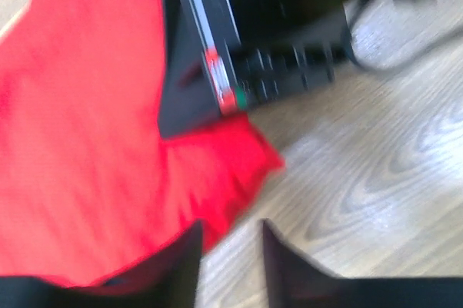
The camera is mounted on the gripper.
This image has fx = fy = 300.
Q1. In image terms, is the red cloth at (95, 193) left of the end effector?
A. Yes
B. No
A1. A. Yes

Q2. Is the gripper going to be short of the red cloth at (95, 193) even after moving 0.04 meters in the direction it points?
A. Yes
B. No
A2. A. Yes

